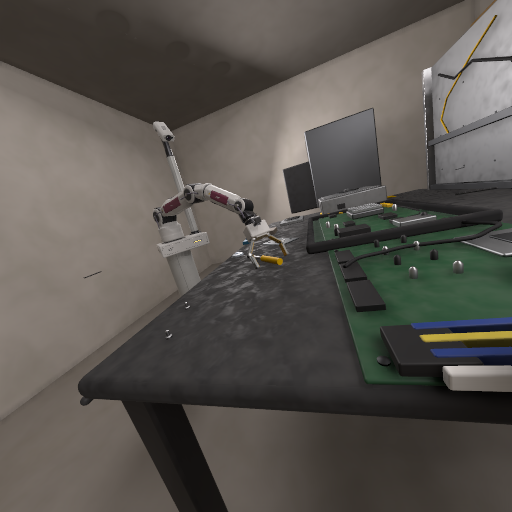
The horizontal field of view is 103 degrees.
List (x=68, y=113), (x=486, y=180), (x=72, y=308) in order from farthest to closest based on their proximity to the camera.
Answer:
(x=68, y=113) > (x=72, y=308) > (x=486, y=180)

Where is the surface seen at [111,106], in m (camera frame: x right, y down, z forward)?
(-1.916, -1.982, 2.691)

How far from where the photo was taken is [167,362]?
1.308ft

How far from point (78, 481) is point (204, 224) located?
3.712 metres

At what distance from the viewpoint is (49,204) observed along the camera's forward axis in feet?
6.205

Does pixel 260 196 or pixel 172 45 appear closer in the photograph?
pixel 172 45

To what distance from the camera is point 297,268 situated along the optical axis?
0.721 meters

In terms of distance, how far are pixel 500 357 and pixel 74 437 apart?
181.6 cm

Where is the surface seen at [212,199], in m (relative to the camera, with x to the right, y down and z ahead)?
(-0.207, -0.268, 0.964)

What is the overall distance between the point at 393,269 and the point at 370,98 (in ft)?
11.902

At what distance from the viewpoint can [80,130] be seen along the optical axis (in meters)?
2.277

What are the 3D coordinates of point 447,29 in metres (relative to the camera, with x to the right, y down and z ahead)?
(2.427, -2.871, 2.573)

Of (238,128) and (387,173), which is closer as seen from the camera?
(387,173)

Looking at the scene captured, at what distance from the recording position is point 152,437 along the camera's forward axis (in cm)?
46.9

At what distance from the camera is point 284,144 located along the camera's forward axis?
341.3cm

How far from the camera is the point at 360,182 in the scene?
258.5cm

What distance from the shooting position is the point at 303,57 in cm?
272.8

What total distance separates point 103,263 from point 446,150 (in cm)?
333.6

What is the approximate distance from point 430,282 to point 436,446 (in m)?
0.750

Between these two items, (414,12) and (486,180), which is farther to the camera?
(414,12)

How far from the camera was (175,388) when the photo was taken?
0.340m

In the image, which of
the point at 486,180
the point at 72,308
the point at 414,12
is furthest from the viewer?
the point at 414,12

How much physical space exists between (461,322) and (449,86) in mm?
1971
